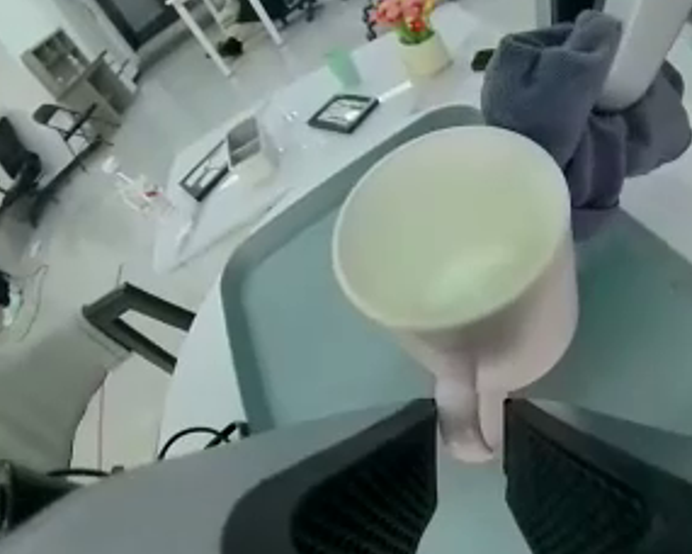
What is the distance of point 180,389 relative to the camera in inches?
10.69

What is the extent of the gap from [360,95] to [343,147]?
166mm

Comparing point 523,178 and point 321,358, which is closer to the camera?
point 523,178

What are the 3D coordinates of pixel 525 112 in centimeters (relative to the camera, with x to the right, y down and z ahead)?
(5.9, -5.7, 10.8)

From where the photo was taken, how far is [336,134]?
76.4 cm

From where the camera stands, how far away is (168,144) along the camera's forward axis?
2553 mm

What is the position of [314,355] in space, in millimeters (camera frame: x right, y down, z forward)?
(-20, 48, 233)

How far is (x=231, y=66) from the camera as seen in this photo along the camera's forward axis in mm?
2844

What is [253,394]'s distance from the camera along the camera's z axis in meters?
0.235

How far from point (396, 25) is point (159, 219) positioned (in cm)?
64.5

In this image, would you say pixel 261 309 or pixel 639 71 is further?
pixel 261 309

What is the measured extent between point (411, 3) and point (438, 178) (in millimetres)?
693

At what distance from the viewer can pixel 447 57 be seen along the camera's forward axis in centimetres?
70.3

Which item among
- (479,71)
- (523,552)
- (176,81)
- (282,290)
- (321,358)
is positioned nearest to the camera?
(523,552)

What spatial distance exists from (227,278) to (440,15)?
3.146 ft

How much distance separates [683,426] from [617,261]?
0.086m

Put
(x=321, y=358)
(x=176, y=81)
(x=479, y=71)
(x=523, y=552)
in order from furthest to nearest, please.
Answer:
(x=176, y=81) > (x=479, y=71) > (x=321, y=358) > (x=523, y=552)

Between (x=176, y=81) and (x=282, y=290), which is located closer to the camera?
(x=282, y=290)

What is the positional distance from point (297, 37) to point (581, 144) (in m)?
3.057

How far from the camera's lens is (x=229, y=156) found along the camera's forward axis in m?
0.791

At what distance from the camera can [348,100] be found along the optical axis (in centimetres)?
80.2

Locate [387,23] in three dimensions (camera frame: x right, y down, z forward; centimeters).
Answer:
(5.5, -52.1, 66.2)

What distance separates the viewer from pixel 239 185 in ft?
2.755
